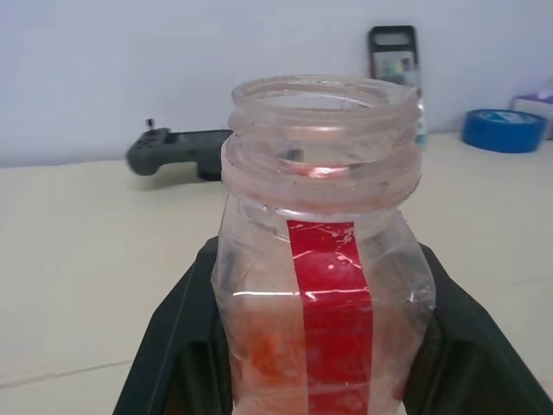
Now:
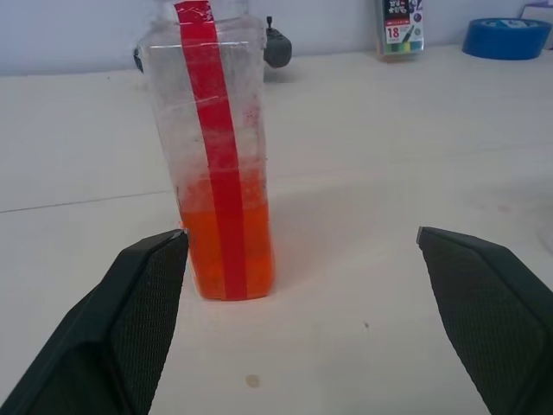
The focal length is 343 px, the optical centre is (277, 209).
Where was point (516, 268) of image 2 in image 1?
on the gripper
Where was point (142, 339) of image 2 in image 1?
on the gripper
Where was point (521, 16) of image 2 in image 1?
[513, 108]
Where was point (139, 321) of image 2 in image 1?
on the gripper
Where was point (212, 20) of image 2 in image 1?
moved
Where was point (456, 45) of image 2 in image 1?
[454, 133]
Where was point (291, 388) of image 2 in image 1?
out of view
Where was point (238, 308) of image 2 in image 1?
out of view
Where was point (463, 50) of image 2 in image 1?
[463, 140]
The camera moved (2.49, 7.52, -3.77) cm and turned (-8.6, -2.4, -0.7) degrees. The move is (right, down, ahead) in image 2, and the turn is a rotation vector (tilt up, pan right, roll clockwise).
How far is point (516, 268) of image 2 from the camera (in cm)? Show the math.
Match in image 1: it moves with the camera, so can't triangulate
Depth by eye ≈ 7.0 cm
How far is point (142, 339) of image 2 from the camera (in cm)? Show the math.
Match in image 1: it moves with the camera, so can't triangulate
Depth by eye ≈ 6.8 cm
